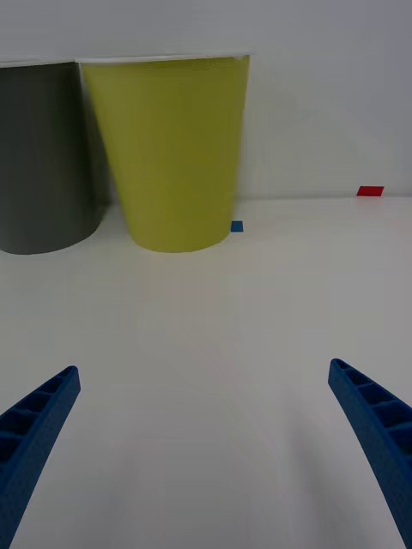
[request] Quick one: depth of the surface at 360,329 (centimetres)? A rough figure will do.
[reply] That's 33 centimetres.
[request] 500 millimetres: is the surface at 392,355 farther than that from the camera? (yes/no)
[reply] No.
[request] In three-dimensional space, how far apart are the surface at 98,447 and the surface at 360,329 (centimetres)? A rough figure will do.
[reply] Somewhere around 26 centimetres.
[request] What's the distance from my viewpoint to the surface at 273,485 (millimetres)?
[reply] Close to 216 millimetres.
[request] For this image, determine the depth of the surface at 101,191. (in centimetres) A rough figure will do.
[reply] Around 60 centimetres.
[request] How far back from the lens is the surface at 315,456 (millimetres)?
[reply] The depth is 230 millimetres.
